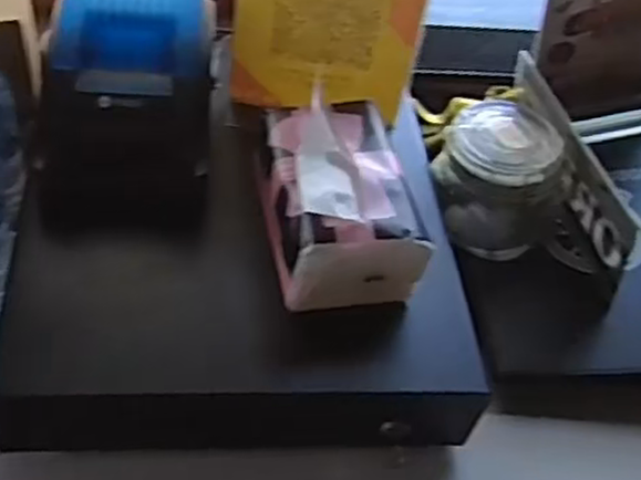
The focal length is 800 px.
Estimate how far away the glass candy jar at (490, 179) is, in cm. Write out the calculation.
Edge pixels: (498, 98), (498, 261)
True size ≈ 14.0 cm
Size in pixels = 261 - 98 = 163 px
Depth = focal length × true size / size in pixels = 800 × 14.0 / 163 = 68.7 cm
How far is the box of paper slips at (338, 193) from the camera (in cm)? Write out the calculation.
Edge pixels: (313, 79), (368, 305)
True size ≈ 16.7 cm
Size in pixels = √((368 - 313)² + (305 - 79)²) = 233 px
Depth = focal length × true size / size in pixels = 800 × 16.7 / 233 = 57.3 cm
